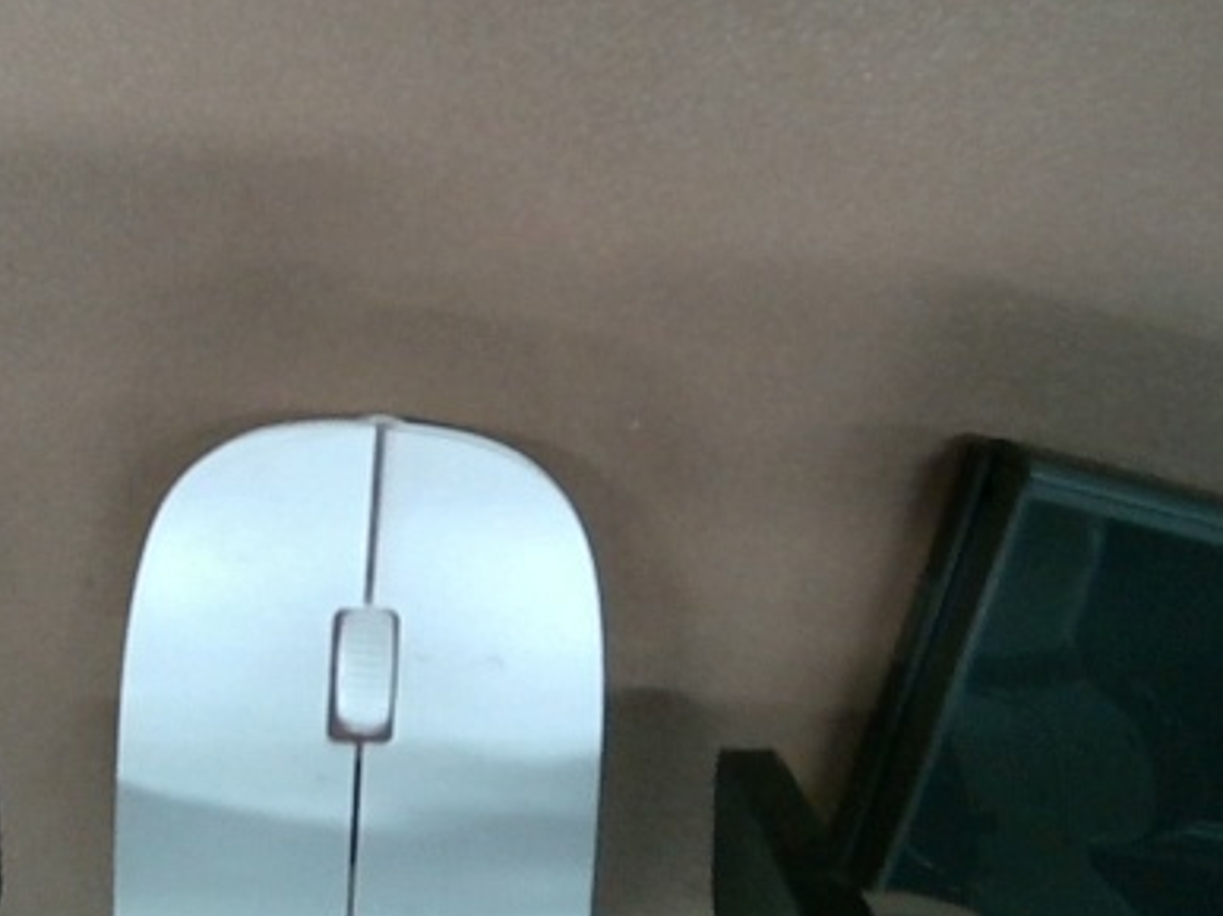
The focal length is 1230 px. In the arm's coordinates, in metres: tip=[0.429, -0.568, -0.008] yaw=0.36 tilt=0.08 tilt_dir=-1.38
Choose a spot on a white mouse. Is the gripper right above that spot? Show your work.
White mouse: at (365, 769)
Where the gripper would land: (356, 827)
Offset right in the image ≈ 0.004 m
Offset up in the image ≈ 0.021 m
Image right, in the arm's axes = (cos(yaw), sin(yaw)) = (cos(0.36), sin(0.36)) = (0.936, 0.352)
Image up, in the arm's axes = (-sin(yaw), cos(yaw)) = (-0.352, 0.936)
Move = offset right * image right + offset up * image up = 0.004 * (0.936, 0.352) + 0.021 * (-0.352, 0.936) = (-0.004, 0.021) m
Goal = tip + move = (0.429, -0.568) + (-0.004, 0.021) = (0.425, -0.547) m
Distance to move = sqrt((-0.004)^2 + 0.021^2) = 0.021 m
Lined up (within 0.02 m)? 0.021 >= 0.02, so no
